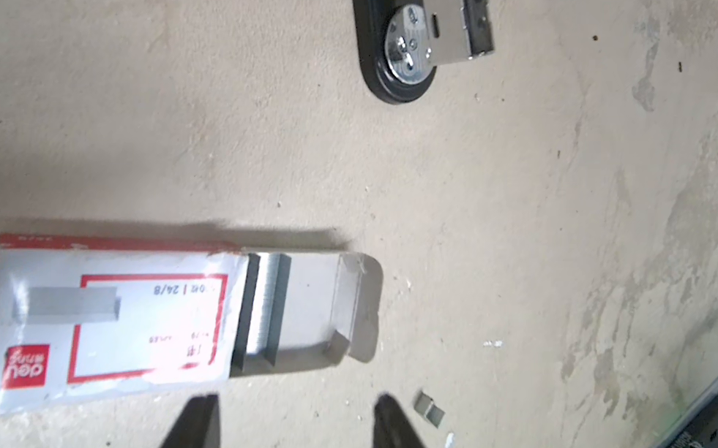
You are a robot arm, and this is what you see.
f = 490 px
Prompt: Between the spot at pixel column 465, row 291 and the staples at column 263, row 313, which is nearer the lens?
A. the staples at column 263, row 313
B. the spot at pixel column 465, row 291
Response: A. the staples at column 263, row 313

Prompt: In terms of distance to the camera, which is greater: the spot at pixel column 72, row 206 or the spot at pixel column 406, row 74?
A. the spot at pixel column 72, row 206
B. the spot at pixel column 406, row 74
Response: B. the spot at pixel column 406, row 74

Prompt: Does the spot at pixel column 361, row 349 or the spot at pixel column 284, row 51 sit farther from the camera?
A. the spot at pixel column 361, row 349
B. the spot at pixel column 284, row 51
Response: A. the spot at pixel column 361, row 349

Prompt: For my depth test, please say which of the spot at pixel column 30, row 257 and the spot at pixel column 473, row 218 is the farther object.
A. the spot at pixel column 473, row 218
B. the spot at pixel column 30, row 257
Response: A. the spot at pixel column 473, row 218

